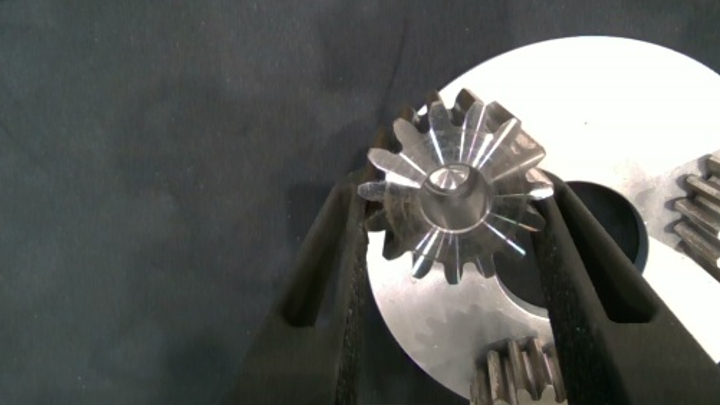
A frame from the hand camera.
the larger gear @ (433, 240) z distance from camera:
4.1 in.
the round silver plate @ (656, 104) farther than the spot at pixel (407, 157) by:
1.2 in.
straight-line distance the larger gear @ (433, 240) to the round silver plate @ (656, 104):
3.3 in.
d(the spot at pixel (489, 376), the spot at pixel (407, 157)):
3.9 in.
